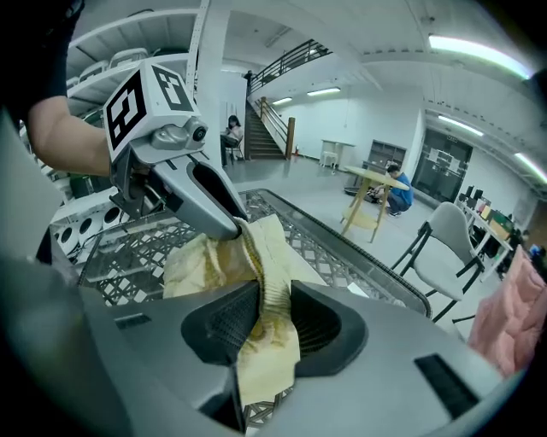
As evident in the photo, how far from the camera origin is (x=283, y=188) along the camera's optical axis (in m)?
2.100

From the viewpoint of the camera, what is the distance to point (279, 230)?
0.255 meters

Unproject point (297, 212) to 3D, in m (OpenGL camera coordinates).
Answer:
(0.070, 0.021, -0.391)

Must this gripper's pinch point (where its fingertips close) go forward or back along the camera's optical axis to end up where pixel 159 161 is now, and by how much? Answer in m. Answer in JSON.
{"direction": "back", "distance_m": 0.020}

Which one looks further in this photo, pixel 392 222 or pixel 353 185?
pixel 353 185

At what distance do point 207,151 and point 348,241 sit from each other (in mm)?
1384

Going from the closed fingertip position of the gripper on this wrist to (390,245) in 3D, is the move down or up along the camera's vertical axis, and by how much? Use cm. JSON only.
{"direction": "down", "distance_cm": 26.5}

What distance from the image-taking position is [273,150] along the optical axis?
3.766 meters

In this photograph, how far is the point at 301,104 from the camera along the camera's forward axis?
3849 mm

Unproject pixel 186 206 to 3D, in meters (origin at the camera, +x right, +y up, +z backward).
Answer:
(-0.079, 0.011, -0.104)

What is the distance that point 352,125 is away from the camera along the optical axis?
9.107 ft

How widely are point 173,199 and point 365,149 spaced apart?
3986mm

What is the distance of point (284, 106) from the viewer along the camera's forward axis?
449.9cm

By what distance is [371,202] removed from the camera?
7.373 ft

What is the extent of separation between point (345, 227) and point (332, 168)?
2.781m

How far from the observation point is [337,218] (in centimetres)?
165.6

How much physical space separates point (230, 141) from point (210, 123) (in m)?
1.722

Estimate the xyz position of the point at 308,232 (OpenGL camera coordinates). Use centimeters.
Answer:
(8.6, -3.4, -32.1)

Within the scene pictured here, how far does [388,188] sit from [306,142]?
13.795ft

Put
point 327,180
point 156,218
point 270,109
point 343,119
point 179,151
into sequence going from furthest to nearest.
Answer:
point 270,109
point 343,119
point 327,180
point 156,218
point 179,151

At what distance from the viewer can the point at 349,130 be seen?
2.883 metres

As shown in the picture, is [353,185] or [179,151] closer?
[179,151]

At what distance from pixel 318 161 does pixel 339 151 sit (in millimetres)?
974

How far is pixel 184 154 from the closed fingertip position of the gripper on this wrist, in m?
0.154

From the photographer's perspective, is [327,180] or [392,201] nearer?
[392,201]

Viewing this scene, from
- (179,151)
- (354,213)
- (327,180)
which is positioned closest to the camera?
(179,151)

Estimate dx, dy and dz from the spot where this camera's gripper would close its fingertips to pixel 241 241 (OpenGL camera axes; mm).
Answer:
(-27, 30, -24)
